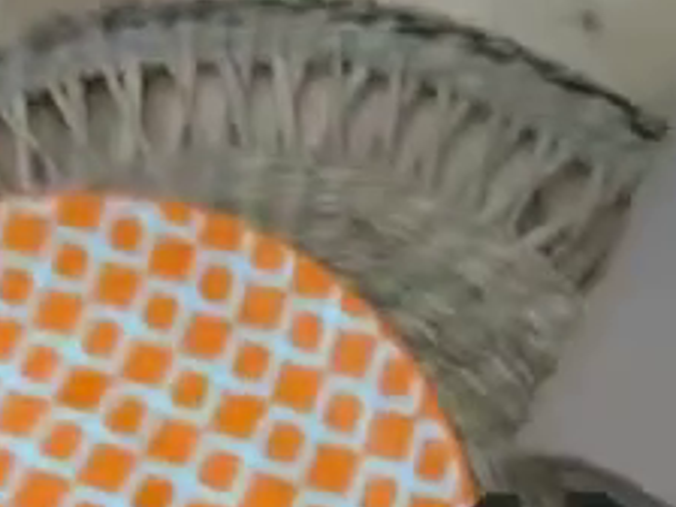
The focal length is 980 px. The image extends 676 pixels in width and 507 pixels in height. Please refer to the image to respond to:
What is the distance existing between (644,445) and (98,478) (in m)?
0.134

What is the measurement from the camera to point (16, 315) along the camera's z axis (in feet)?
0.861

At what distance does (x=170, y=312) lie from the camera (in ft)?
0.846

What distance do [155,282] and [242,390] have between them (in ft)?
0.125

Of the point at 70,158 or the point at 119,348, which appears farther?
the point at 70,158

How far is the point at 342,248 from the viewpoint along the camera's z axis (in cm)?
28.2

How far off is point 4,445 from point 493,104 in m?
0.172

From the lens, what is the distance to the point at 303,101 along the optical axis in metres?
0.316

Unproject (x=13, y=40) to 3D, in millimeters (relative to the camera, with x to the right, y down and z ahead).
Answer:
(-103, -67, 337)

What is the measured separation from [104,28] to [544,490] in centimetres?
20.6

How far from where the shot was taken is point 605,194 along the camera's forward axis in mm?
287

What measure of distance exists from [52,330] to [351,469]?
0.087 meters

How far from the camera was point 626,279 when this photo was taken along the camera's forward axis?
0.257 meters

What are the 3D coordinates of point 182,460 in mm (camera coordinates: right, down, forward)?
(-37, 50, 239)

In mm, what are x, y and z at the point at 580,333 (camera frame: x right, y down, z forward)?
(65, 21, 254)

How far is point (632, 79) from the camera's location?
310 millimetres

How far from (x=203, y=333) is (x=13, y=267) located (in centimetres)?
5.4

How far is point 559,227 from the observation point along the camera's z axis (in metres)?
0.280

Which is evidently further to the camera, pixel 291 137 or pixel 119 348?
pixel 291 137

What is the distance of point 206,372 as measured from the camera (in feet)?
0.820
